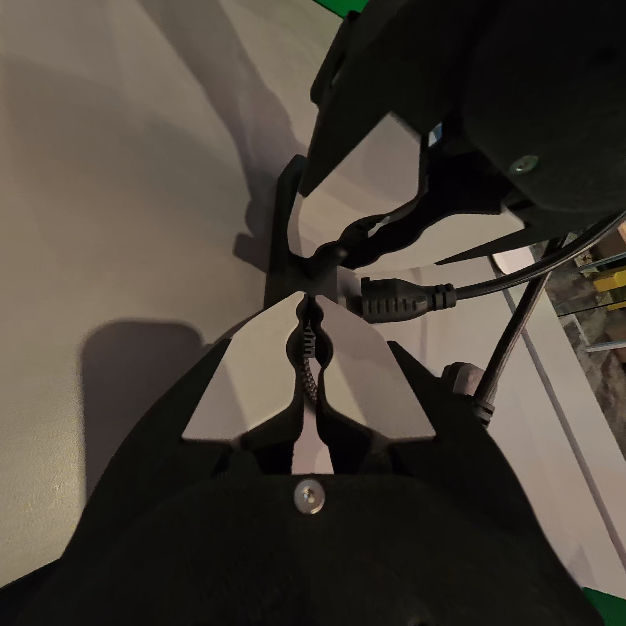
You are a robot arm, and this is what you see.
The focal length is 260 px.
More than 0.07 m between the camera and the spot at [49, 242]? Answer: Yep
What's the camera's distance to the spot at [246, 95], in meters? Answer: 0.210 m
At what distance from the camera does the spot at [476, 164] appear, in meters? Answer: 0.093 m
